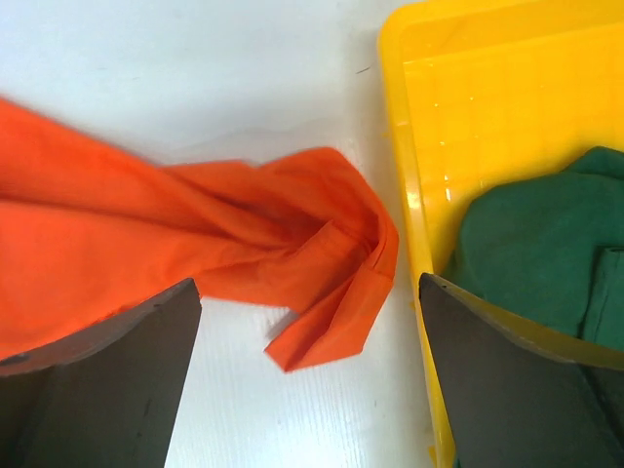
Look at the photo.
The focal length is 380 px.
gripper approach offset of the rectangular yellow plastic tray @ (503,88)	177 mm
the cloth @ (102,228) depth estimate	253 mm
sideways alignment to the cloth @ (102,228)	left 140 mm
sideways alignment to the rectangular yellow plastic tray @ (503,88)	right 138 mm
